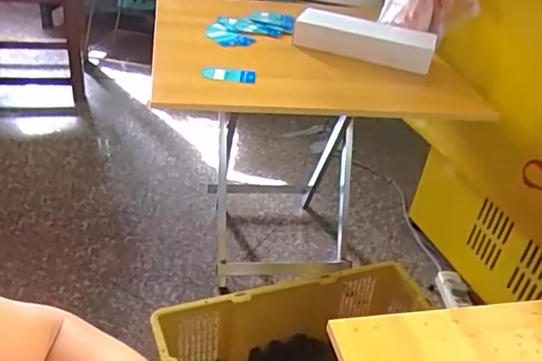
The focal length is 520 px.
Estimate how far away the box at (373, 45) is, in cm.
106.0
